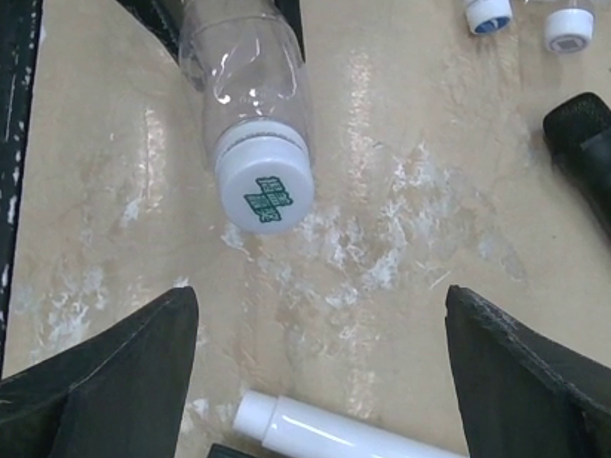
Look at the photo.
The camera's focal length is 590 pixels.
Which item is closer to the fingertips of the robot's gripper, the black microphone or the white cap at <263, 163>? The white cap.
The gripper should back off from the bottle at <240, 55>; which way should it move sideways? Right.
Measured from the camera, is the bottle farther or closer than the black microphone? Closer.
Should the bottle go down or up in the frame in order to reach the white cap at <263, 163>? Down.
